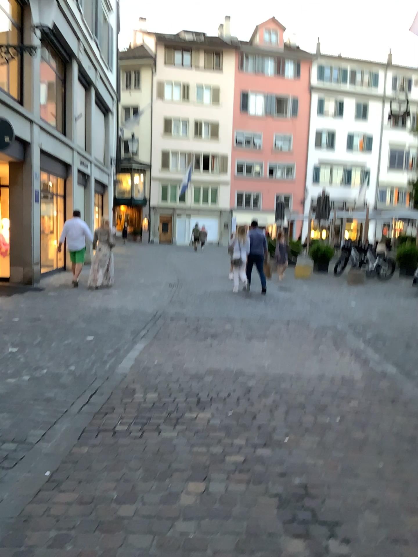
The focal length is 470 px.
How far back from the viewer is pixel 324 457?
284 cm

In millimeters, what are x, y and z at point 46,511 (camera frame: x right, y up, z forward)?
(-793, -1167, 2271)

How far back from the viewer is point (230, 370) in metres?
4.54

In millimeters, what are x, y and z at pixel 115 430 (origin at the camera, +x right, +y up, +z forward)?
(-639, -1092, 3205)

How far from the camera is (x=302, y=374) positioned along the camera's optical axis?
4.31 meters

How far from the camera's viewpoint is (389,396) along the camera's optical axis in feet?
12.5

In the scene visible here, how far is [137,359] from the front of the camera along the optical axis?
4.99m

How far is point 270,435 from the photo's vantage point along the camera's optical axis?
311 centimetres

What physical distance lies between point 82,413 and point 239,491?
154 cm

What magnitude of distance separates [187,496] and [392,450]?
146 cm

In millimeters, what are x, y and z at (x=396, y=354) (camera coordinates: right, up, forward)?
(1895, -829, 4688)

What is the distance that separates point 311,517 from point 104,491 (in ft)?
3.48

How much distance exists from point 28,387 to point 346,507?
2.82 metres

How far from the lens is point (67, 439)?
3.09 meters

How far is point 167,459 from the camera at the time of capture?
110 inches

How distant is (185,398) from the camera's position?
3834mm
